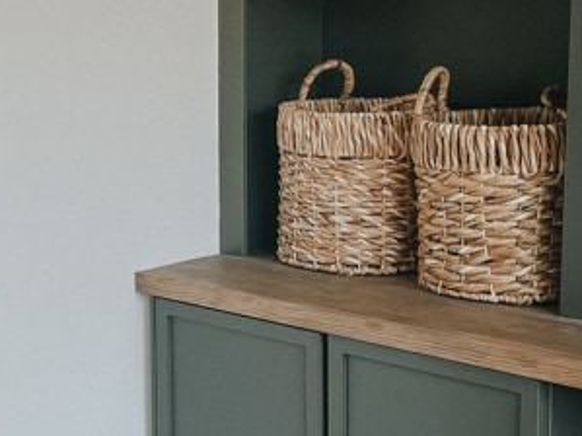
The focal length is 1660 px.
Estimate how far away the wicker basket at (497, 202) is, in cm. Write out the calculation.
Opposite edges: (443, 67), (433, 293)
Actual size ≈ 37.2 cm
Size in the image = √((443 - 433)² + (293 - 67)²) = 226 px
Distance from the camera = focal length · actual size / size in the image = 1660 · 37.2 / 226 = 273.2 cm
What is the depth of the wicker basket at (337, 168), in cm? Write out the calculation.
Opposite edges: (345, 62), (345, 276)
Actual size ≈ 38.7 cm
Size in the image = 276 - 62 = 214 px
Distance from the camera = focal length · actual size / size in the image = 1660 · 38.7 / 214 = 300.2 cm
